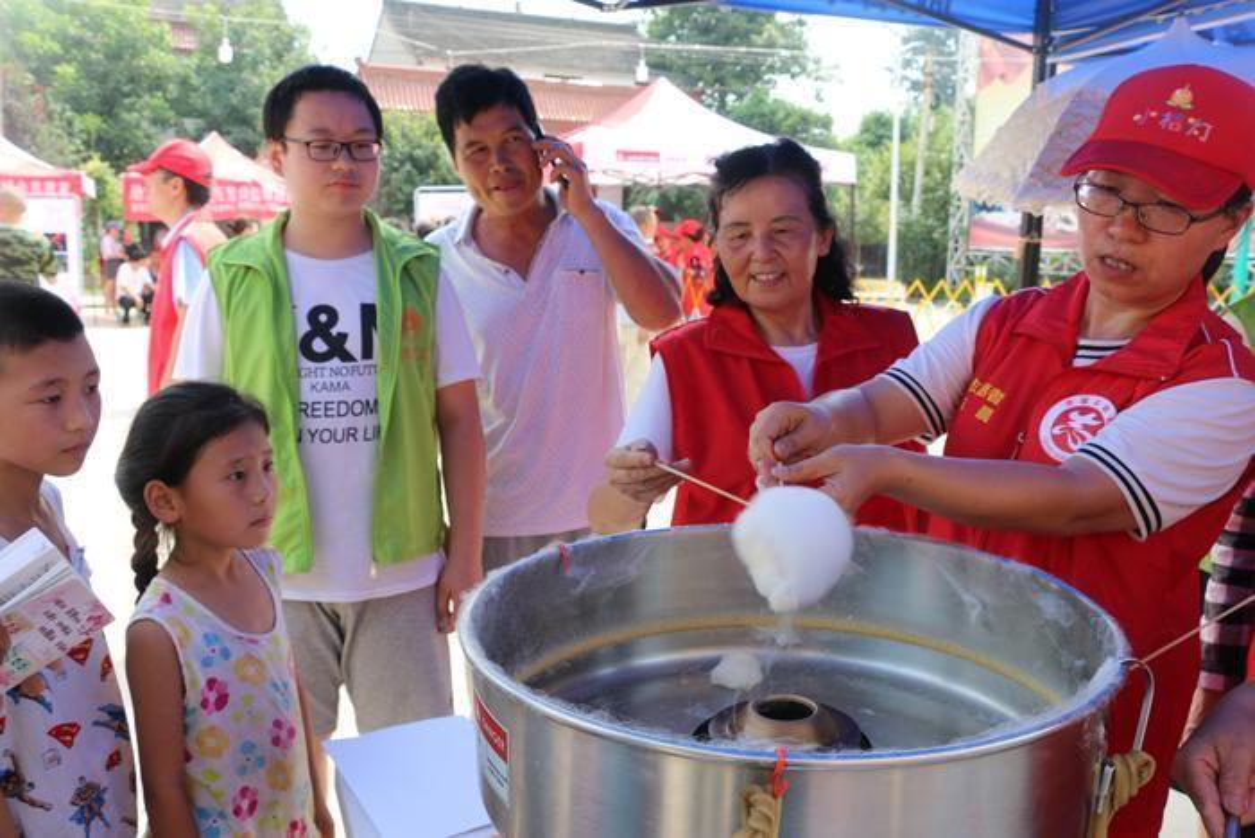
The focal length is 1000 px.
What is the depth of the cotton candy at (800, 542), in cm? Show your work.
Edges: (792, 486), (792, 612)
Physical span ≈ 12.7 cm
Span in pixels = 612 - 486 = 126 px
Distance = focal length · physical span / span in pixels = 1000 · 12.7 / 126 = 100.8 cm
